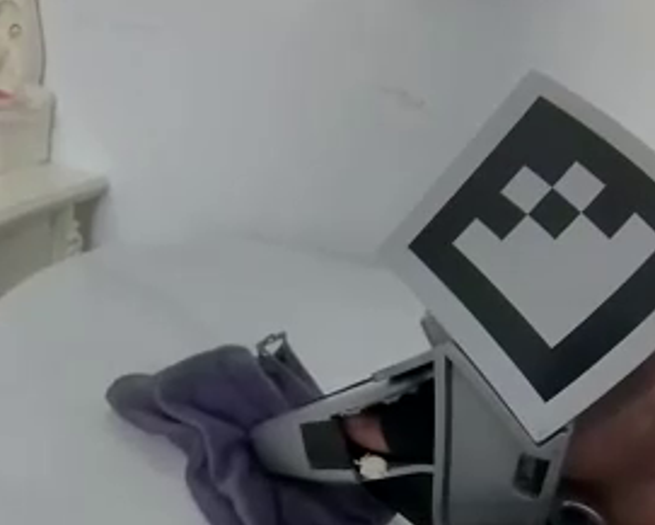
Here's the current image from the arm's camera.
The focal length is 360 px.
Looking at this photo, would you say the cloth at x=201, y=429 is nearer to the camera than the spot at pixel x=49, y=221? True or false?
true
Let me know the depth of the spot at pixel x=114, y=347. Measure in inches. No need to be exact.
roughly 8 inches
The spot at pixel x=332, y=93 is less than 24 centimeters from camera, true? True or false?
false
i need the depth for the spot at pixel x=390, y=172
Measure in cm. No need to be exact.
roughly 64 centimeters
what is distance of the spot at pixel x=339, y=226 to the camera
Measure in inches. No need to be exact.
roughly 26 inches
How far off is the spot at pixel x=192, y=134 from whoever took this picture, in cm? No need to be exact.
roughly 59 centimeters
